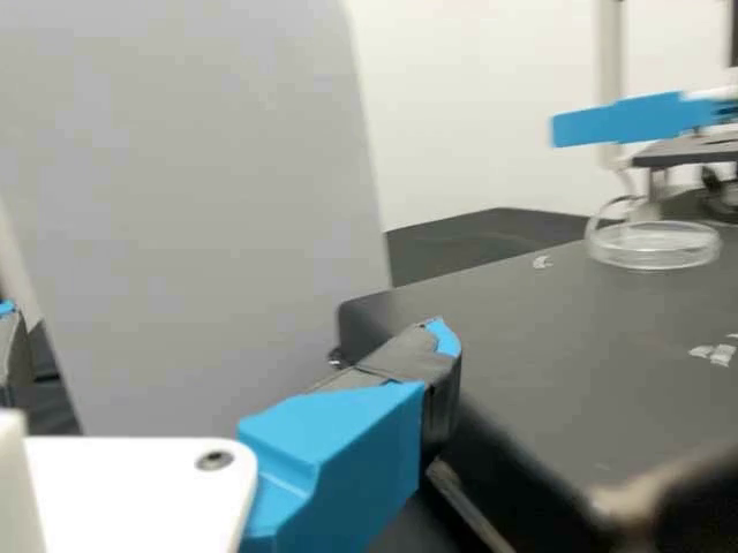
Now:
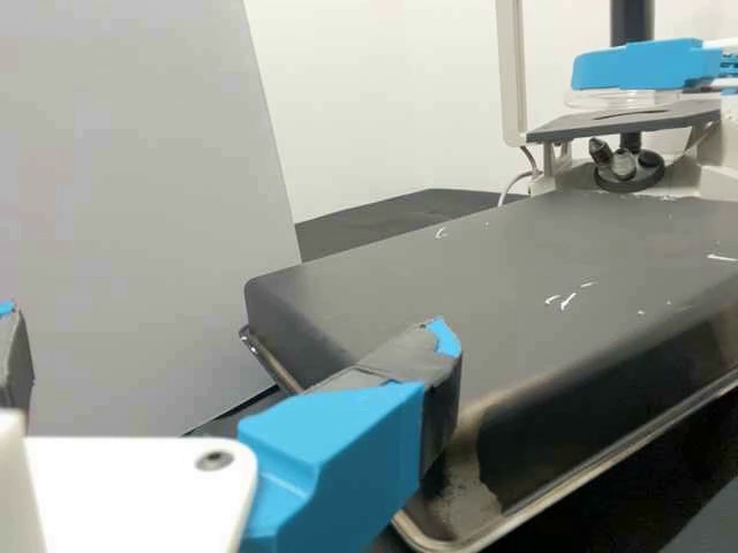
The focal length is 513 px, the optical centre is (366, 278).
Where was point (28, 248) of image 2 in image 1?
[136, 262]
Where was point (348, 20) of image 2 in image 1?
[428, 36]
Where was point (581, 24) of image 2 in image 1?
[680, 41]
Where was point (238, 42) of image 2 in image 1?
[342, 63]
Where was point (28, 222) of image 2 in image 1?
[138, 238]
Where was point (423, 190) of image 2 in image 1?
[497, 209]
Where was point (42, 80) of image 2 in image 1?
[159, 100]
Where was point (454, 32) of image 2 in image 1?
[538, 48]
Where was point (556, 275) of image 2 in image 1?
[690, 322]
